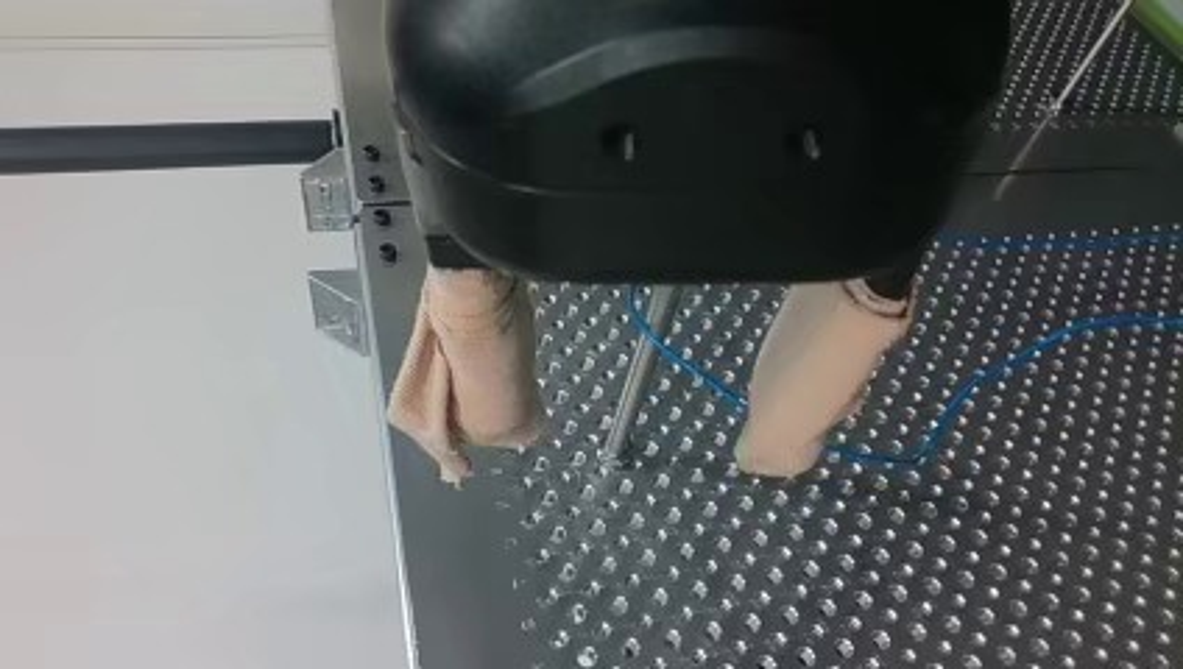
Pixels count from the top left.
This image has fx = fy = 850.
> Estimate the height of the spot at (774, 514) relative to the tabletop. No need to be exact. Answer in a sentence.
Its height is 0 inches.
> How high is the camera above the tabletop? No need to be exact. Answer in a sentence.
It's 15 inches up.
